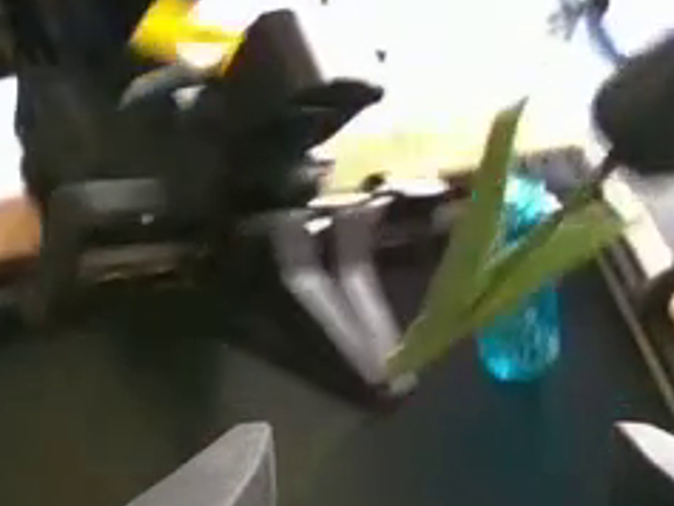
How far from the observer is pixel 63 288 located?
0.295 m

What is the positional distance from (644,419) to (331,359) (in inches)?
12.68

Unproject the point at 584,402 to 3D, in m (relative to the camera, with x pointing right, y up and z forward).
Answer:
(0.160, -0.097, 0.586)

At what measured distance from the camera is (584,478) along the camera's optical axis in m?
0.542

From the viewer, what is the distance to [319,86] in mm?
321

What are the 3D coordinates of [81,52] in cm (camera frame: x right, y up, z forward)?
(-9.5, 7.4, 35.1)

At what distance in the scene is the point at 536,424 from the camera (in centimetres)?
57.8

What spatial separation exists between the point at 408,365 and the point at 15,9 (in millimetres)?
213

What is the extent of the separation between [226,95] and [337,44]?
46 mm

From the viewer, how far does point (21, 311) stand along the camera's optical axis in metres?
0.711

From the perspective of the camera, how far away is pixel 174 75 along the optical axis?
13.80 inches

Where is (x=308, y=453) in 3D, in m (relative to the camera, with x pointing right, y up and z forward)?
(-0.018, -0.129, 0.589)

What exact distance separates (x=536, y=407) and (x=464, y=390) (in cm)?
4.9

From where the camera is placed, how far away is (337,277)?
332 millimetres

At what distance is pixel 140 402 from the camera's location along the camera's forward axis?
25.38 inches

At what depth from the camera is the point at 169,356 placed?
2.218ft

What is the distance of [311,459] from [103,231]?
13.08 inches
